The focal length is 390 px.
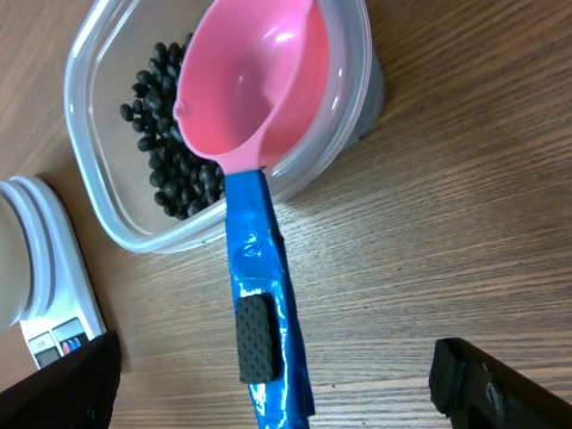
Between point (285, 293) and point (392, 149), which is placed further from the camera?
point (392, 149)

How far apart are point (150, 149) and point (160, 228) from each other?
1.96 inches

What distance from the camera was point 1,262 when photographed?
31.5cm

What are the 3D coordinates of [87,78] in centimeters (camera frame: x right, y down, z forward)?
(-10.2, -7.1, 19.7)

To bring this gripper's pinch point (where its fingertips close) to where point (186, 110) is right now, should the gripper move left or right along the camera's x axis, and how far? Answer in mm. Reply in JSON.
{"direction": "left", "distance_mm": 43}

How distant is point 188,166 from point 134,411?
0.268 metres

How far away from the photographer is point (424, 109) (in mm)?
168

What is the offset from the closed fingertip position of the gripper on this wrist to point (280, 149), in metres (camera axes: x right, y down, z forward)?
(-0.001, -0.056, 0.035)

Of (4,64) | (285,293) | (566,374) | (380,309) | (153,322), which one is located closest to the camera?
(285,293)

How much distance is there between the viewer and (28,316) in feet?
1.197

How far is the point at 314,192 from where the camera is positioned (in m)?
0.207

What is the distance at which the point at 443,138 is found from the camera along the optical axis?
0.544 ft

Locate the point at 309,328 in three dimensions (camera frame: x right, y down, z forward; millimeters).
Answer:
(13, 65, 222)

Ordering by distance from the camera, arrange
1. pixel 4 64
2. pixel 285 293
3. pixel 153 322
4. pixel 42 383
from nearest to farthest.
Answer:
pixel 42 383 < pixel 285 293 < pixel 153 322 < pixel 4 64

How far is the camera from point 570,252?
0.145m

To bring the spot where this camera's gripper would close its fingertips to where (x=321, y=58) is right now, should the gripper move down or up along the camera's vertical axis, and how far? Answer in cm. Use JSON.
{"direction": "up", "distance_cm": 8.5}

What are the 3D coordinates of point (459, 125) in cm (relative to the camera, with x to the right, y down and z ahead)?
(7.3, -3.7, 16.2)

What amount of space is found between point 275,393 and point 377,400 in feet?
0.378

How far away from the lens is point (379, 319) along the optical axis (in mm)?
196

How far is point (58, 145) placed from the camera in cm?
36.5

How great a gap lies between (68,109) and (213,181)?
0.086 meters

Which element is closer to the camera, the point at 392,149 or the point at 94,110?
the point at 392,149

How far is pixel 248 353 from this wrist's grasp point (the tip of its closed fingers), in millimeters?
24

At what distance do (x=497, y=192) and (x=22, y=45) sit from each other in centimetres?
44.8

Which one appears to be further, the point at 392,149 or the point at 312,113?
the point at 392,149

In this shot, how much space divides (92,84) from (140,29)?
0.130ft

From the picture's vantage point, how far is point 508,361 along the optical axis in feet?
0.535
